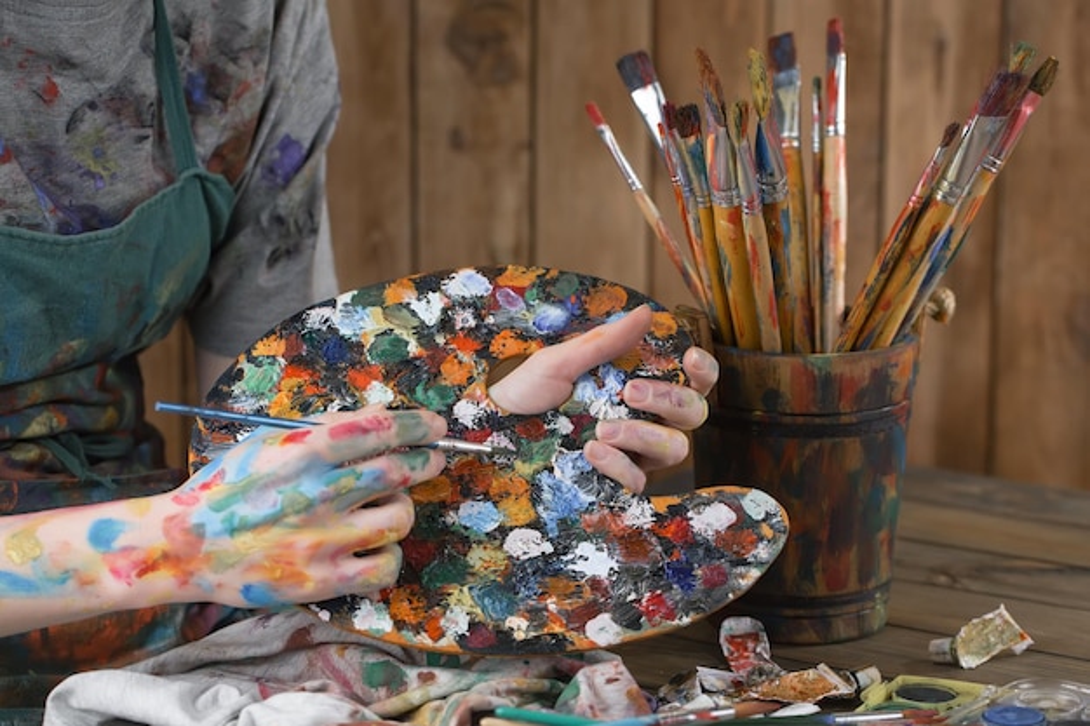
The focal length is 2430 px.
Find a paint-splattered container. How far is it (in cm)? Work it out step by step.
Pixel: (815, 479)
Edges: (805, 357), (829, 639)
Span in the image = sqrt((829 - 805)**2 + (639 - 357)**2) = 283 px
Physical span ~ 19.7 cm
Depth = focal length * physical span / span in the image = 2430 * 19.7 / 283 = 169.2 cm
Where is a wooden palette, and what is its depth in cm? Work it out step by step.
Pixel: (519, 502)
Edges: (289, 319), (718, 606)
Span in the image = sqrt((718 - 289)**2 + (606 - 319)**2) = 516 px
Physical span ~ 33.9 cm
Depth = focal length * physical span / span in the image = 2430 * 33.9 / 516 = 159.6 cm
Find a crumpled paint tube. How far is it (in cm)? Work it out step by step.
Pixel: (812, 685)
Edges: (747, 693), (880, 678)
Span in the image = sqrt((880 - 747)**2 + (693 - 678)**2) = 134 px
Physical span ~ 8.6 cm
Depth = focal length * physical span / span in the image = 2430 * 8.6 / 134 = 156.0 cm
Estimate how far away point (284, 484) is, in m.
1.49
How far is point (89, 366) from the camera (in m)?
1.85
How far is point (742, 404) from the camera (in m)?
1.69
